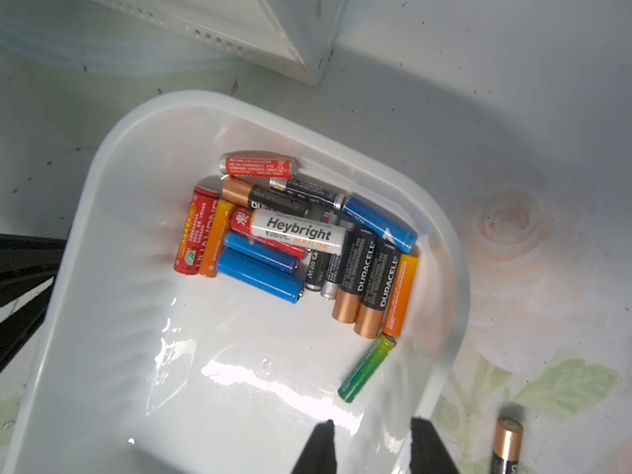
**Question:** The blue battery @ (236, 265), left of the hand or right of it?
**Answer:** left

**Question:** what move, relative to the hand itself, reaches the red battery @ (197, 228)
**Answer:** left 95 mm, up 9 mm, forward 109 mm

**Question:** Which way must you shift to be aligned with the black-and-gold battery @ (503, 472): left or right?
**Answer:** right

